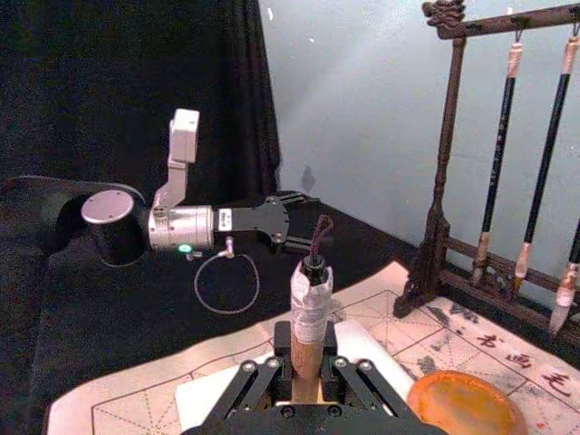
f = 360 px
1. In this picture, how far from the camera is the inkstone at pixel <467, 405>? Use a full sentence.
From the lens, the inkstone at pixel <467, 405> is about 32.2 cm away.
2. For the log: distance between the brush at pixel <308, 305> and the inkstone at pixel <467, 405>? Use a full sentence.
Going straight from the brush at pixel <308, 305> to the inkstone at pixel <467, 405> covers 29.6 cm.
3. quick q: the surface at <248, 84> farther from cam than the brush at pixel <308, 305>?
yes
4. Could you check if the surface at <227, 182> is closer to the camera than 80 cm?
no
